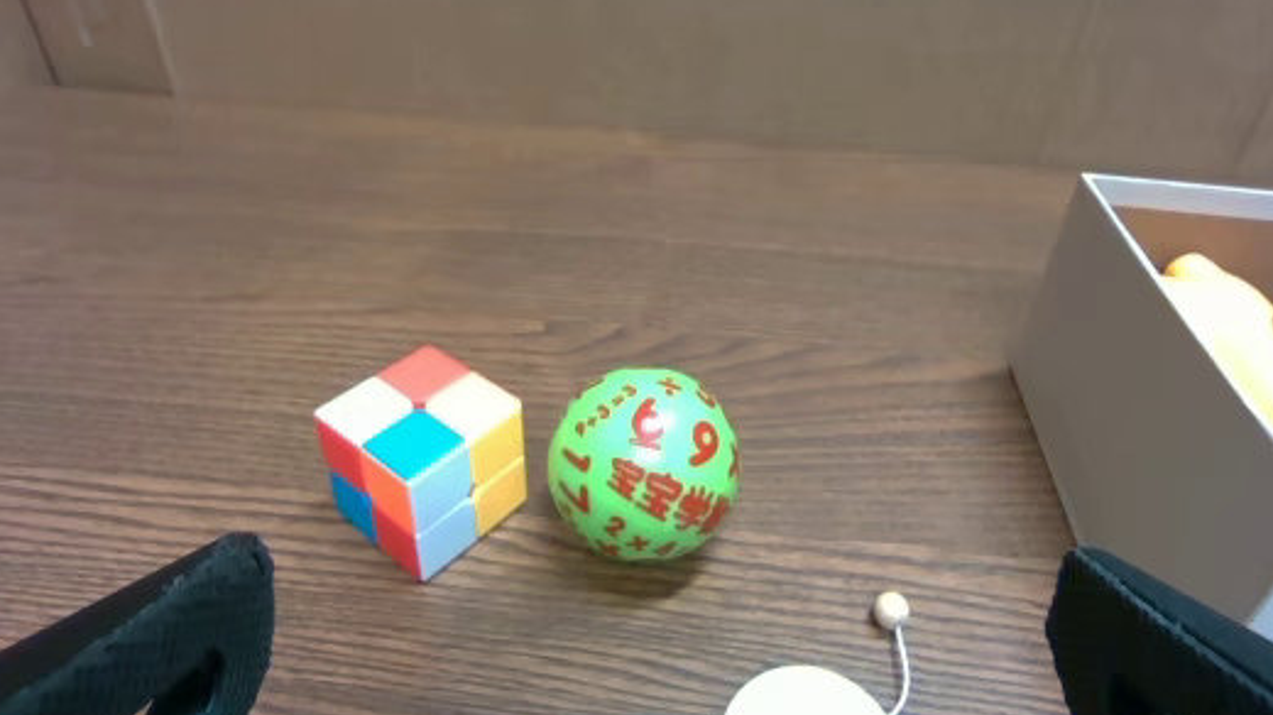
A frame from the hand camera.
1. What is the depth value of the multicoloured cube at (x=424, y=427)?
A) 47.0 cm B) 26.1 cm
B) 26.1 cm
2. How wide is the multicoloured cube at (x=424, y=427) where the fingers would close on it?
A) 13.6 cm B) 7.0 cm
B) 7.0 cm
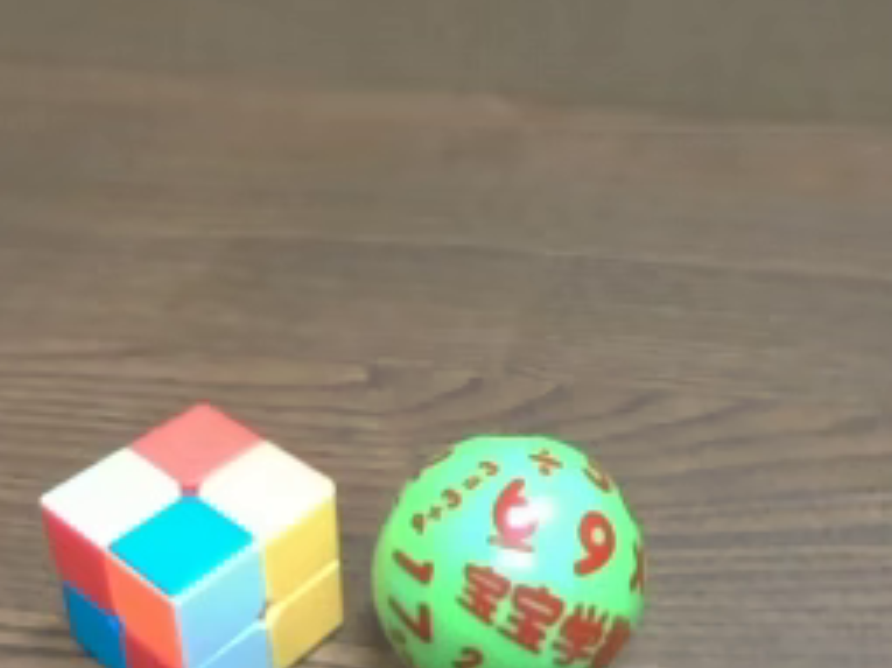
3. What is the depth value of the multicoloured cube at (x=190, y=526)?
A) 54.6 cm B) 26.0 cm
B) 26.0 cm
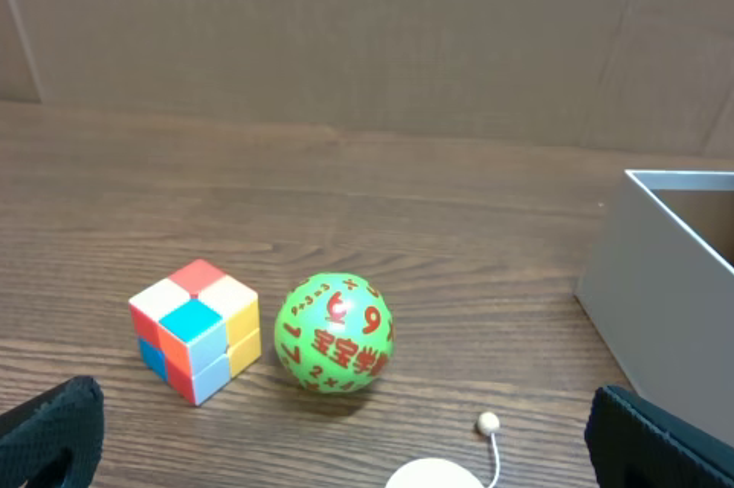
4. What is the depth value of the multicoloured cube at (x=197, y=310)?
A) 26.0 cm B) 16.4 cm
A) 26.0 cm
